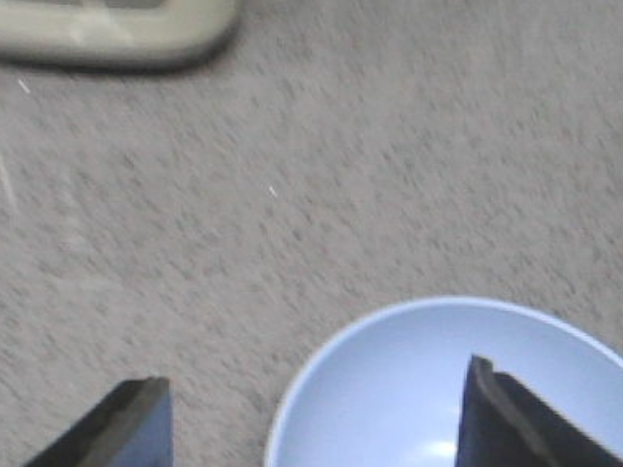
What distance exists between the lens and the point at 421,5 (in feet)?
1.536

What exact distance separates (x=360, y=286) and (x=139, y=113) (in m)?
0.141

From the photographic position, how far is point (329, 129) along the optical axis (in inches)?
15.31

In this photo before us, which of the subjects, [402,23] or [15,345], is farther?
[402,23]

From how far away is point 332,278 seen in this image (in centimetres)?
33.1

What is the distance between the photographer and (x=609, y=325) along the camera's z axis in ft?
1.094

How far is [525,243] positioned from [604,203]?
54 millimetres

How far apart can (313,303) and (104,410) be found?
222mm

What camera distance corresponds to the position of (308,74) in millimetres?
415

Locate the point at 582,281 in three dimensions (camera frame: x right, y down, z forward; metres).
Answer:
(0.120, 0.021, 0.348)

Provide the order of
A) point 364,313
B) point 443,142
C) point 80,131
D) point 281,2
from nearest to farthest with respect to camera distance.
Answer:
point 364,313 < point 80,131 < point 443,142 < point 281,2

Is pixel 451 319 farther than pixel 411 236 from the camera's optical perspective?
No

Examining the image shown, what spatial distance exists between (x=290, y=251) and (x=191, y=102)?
0.103 metres

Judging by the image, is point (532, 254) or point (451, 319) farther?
point (532, 254)

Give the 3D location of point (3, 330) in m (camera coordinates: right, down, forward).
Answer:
(-0.116, 0.037, 0.297)

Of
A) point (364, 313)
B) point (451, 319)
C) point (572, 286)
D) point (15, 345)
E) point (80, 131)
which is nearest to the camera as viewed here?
point (451, 319)

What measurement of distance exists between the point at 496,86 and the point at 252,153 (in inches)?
5.75

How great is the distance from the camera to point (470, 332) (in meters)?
0.269

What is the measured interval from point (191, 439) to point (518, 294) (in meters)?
0.153

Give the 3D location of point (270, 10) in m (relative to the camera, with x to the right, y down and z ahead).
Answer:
(-0.024, -0.127, 0.447)

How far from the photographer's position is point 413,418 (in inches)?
11.21

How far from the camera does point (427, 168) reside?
38.1cm

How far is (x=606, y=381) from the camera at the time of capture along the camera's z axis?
0.848 ft
